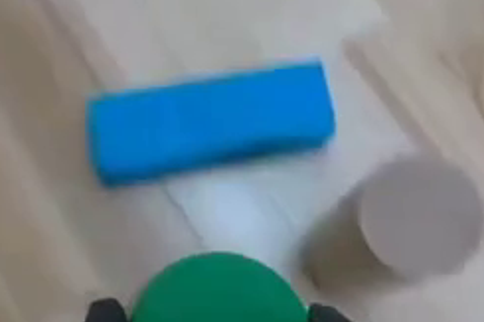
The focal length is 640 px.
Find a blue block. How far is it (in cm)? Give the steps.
Position in the image: (220, 119)
Endpoints: (88, 143), (330, 103)
Size in the image = sqrt((330 - 88)^2 + (143 - 103)^2) = 245 px
True size: about 7.8 cm
Depth = focal length * true size / size in the image = 640 * 7.8 / 245 = 20.4 cm
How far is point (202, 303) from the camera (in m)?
0.101
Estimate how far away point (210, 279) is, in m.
0.102
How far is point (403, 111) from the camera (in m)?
0.217
